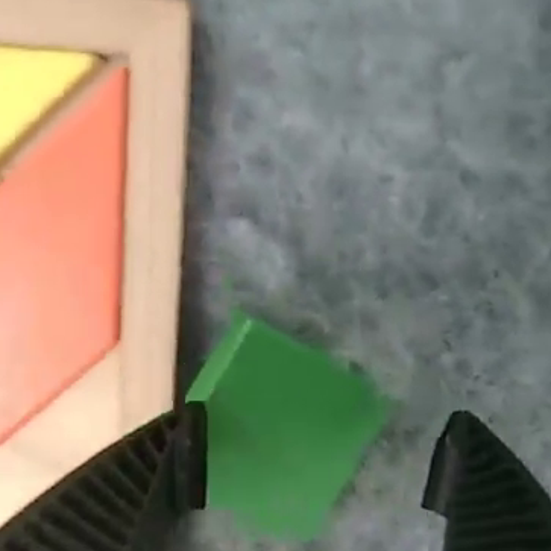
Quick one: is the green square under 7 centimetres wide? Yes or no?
Yes
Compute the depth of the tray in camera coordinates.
12.3 centimetres
